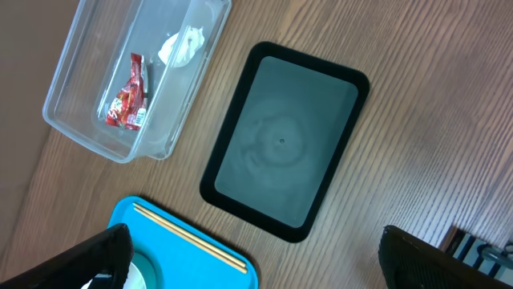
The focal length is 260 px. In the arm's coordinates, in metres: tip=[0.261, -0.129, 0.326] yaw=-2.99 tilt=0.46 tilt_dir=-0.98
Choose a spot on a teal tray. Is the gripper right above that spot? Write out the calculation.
Teal tray: pixel (187, 268)
Going straight down, the gripper lands at: (298, 162)
Offset right in the picture ≈ -0.197 m
Offset up in the picture ≈ -0.198 m
Picture right, in the arm's axes = (cos(yaw), sin(yaw)) = (cos(-2.99), sin(-2.99)) = (-0.989, -0.151)
Picture up, in the arm's axes = (-sin(yaw), cos(yaw)) = (0.151, -0.989)
Move = offset right · picture right + offset up · picture up = -0.197 · (-0.989, -0.151) + (-0.198) · (0.151, -0.989) = (0.165, 0.226) m
Target = tip + move = (0.261, -0.129) + (0.165, 0.226) = (0.426, 0.097) m
Distance to move = √(0.165² + 0.226²) = 0.280 m
Lined up (within 0.02 m)? 0.280 ≥ 0.02, so no
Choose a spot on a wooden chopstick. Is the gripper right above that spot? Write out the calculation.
Wooden chopstick: pixel (196, 241)
Going straight down, the gripper lands at: (298, 162)
Offset right in the picture ≈ -0.177 m
Offset up in the picture ≈ -0.143 m
Picture right, in the arm's axes = (cos(yaw), sin(yaw)) = (cos(-2.99), sin(-2.99)) = (-0.989, -0.151)
Picture up, in the arm's axes = (-sin(yaw), cos(yaw)) = (0.151, -0.989)
Move = offset right · picture right + offset up · picture up = -0.177 · (-0.989, -0.151) + (-0.143) · (0.151, -0.989) = (0.153, 0.168) m
Target = tip + move = (0.261, -0.129) + (0.153, 0.168) = (0.414, 0.039) m
Distance to move = √(0.153² + 0.168²) = 0.227 m
Lined up (within 0.02 m)? 0.227 ≥ 0.02, so no
